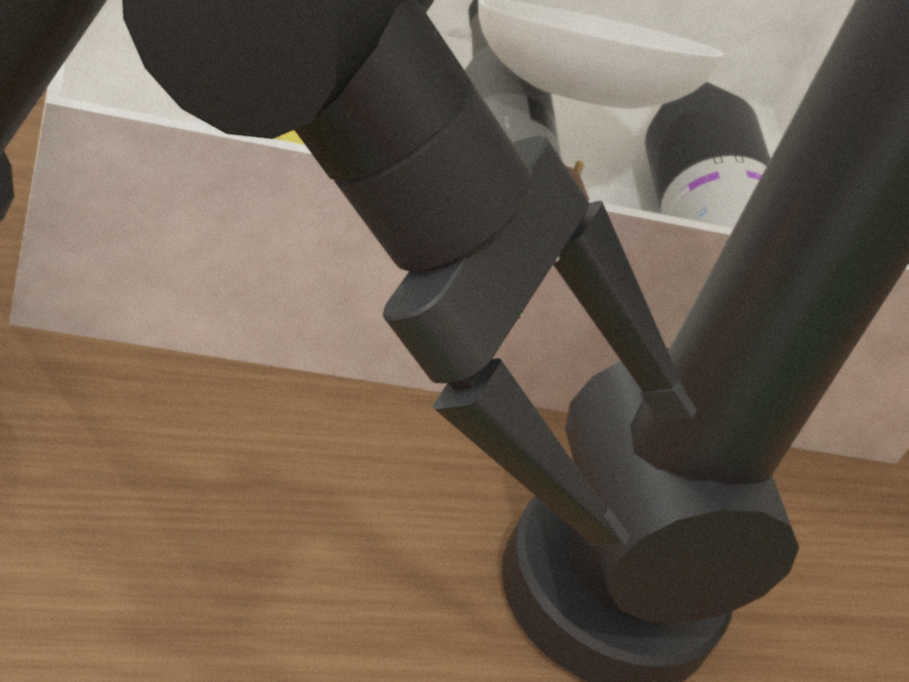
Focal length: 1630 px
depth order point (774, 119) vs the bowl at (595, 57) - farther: point (774, 119)
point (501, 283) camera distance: 0.631 metres
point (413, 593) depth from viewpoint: 0.923 metres
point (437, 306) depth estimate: 0.607 metres
